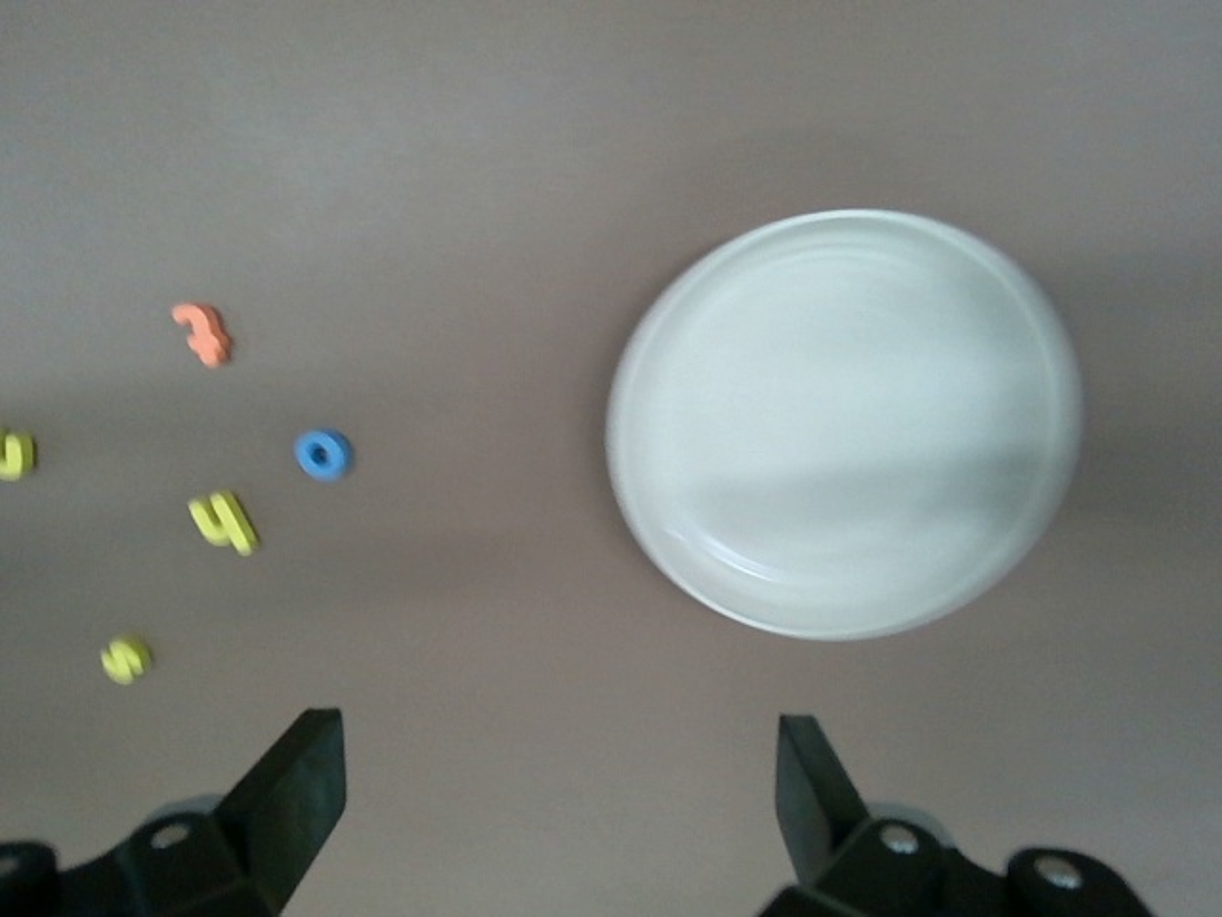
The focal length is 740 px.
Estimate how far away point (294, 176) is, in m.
0.338
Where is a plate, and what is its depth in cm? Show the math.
Pixel: (846, 409)
Endpoints: (843, 211), (843, 639)
Span in pixels = 639 - 211 = 428 px
Physical span ≈ 20.1 cm
Distance from the camera = focal length · physical span / span in pixels = 740 · 20.1 / 428 = 34.8 cm
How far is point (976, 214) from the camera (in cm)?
31.3
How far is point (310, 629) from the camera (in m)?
0.423
